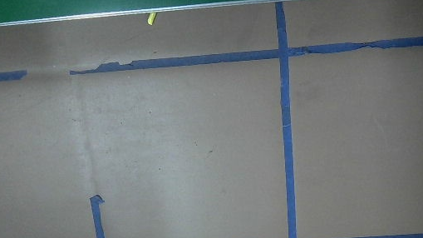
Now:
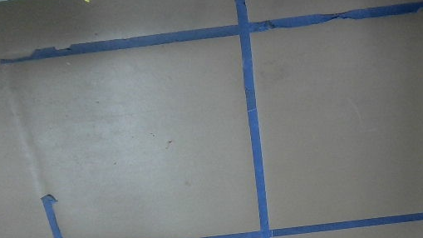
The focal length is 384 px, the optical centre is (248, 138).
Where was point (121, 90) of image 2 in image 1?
[172, 102]
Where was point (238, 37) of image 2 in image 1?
[278, 59]
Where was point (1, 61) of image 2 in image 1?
[70, 72]
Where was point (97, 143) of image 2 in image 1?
[146, 149]
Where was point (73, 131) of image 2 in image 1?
[126, 137]
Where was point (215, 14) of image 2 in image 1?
[259, 39]
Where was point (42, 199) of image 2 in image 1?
[91, 199]
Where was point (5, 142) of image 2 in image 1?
[65, 145]
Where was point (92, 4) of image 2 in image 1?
[154, 26]
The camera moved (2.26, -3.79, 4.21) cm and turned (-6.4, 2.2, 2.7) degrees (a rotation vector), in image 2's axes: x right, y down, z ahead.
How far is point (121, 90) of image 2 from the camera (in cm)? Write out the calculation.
Same point in image 1: (172, 102)
Lens distortion: small
Corrected for the turn = (172, 102) rotated by (6.4, -2.2, -2.7) degrees = (152, 62)
Parallax in x = 152 - 121 = 31 px
Pixels from centre = 152 - 248 = -96 px
Depth = (focal length × move right - pixels from centre × move ahead) / parallax = (384 × 2.26 - (-96) × 4.21) / 31 = (867.84 - (-404.16)) / 31 = 1272 / 31 = 41.0 cm
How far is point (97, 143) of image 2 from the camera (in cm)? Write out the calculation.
Same point in image 1: (146, 149)
Lens distortion: small
Corrected for the turn = (146, 149) rotated by (6.4, -2.2, -2.7) degrees = (129, 111)
Parallax in x = 129 - 97 = 32 px
Pixels from centre = 129 - 248 = -119 px
Depth = (focal length × move right - pixels from centre × move ahead) / parallax = (384 × 2.26 - (-119) × 4.21) / 32 = (867.84 - (-500.99)) / 32 = 1368.83 / 32 = 42.8 cm
